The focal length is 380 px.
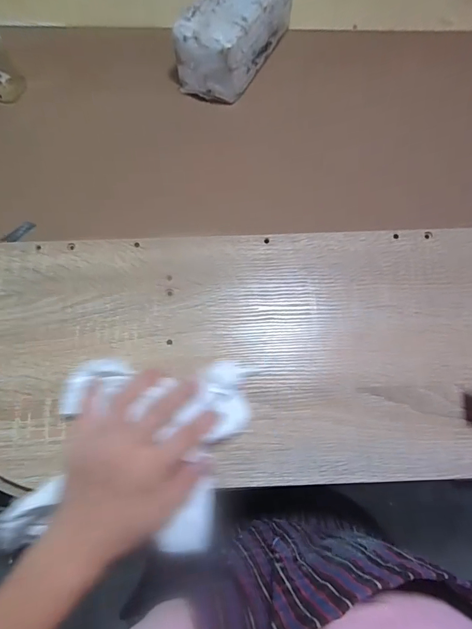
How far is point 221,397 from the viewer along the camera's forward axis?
325 mm

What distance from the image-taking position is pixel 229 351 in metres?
0.343

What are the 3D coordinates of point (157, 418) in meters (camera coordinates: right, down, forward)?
(-0.065, 0.087, 0.303)

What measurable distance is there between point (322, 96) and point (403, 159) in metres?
0.197

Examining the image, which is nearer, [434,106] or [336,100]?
[434,106]

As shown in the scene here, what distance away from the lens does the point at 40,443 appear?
322 millimetres

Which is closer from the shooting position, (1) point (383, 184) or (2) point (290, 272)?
(2) point (290, 272)

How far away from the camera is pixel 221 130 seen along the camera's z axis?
0.777m

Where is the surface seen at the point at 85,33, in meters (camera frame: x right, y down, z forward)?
(-0.242, -0.441, 0.670)

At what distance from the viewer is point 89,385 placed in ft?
1.057

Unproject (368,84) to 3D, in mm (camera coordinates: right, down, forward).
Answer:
(225, -382, 699)

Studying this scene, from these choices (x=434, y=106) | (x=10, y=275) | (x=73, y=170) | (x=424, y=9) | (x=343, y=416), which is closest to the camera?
(x=343, y=416)

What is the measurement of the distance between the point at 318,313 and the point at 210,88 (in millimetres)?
497

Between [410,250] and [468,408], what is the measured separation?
0.159m

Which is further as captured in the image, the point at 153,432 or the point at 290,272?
the point at 290,272

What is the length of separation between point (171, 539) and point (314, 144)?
70.3 centimetres

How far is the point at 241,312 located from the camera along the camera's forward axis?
361 millimetres

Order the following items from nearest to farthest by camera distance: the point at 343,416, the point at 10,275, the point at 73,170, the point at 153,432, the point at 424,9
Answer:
the point at 153,432 < the point at 343,416 < the point at 10,275 < the point at 73,170 < the point at 424,9

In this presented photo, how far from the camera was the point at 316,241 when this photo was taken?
1.263 feet

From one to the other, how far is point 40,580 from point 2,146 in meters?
0.665

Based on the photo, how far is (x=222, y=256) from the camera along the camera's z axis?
0.380 metres

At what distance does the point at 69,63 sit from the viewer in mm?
675

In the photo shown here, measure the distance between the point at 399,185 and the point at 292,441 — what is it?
0.519 metres
